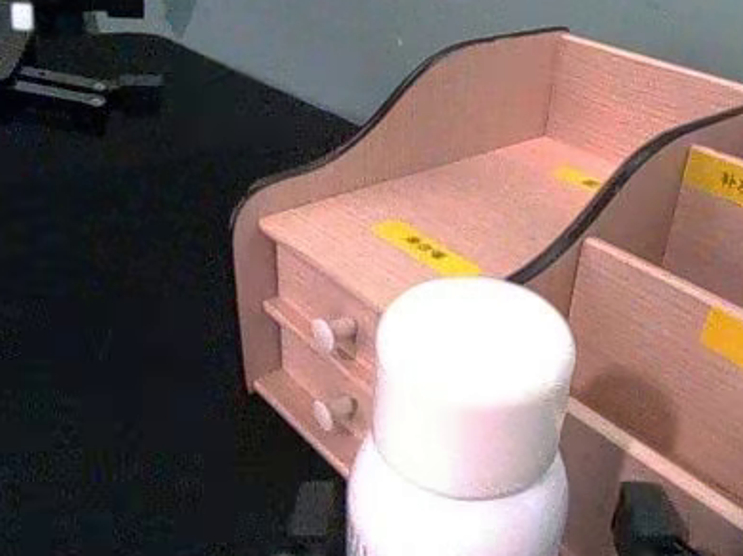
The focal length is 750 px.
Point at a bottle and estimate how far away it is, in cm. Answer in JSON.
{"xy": [458, 476], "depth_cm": 12.7}
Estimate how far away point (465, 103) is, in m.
0.346
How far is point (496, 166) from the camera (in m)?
0.356
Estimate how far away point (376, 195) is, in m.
0.318
